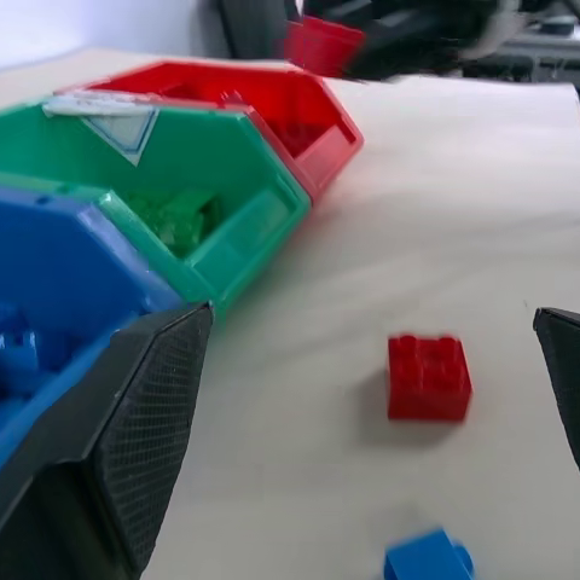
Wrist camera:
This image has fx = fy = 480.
(1) The red block at [429, 376] — how wide is it in reality? Roughly is fine.
Solution: I'd estimate 3 cm.
(2) Compute the depth of the blue block at [429, 563] in camera coordinates. Roughly is fine.
Solution: Looks like 13 cm.
